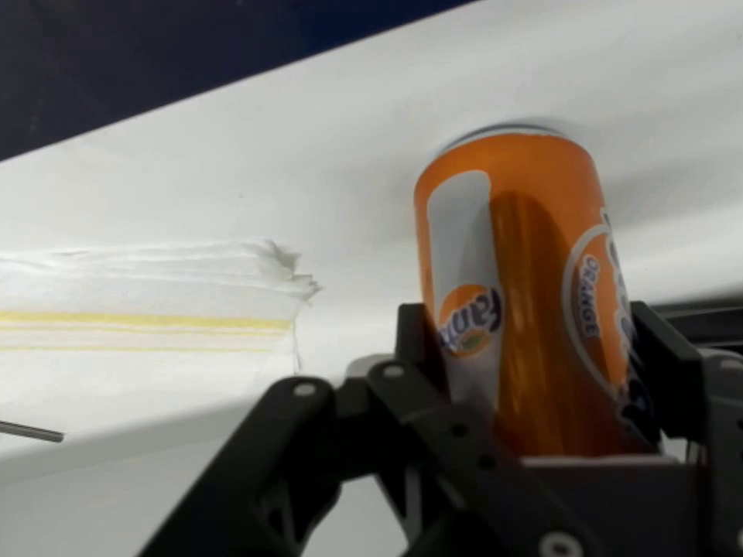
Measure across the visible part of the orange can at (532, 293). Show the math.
Real size ~ 5.2 cm
Edges: (425, 306), (624, 283)
Size in the image = sqrt((624 - 425)**2 + (306 - 283)**2) = 200 px
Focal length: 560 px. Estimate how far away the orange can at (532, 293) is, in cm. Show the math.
Depth = focal length * real size / size in the image = 560 * 5.2 / 200 = 14.6 cm
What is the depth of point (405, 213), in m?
0.191
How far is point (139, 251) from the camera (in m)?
0.187
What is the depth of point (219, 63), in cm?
13.4
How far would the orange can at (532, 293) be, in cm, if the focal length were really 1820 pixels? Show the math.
Depth = focal length * real size / size in the image = 1820 * 5.2 / 200 = 47.3 cm
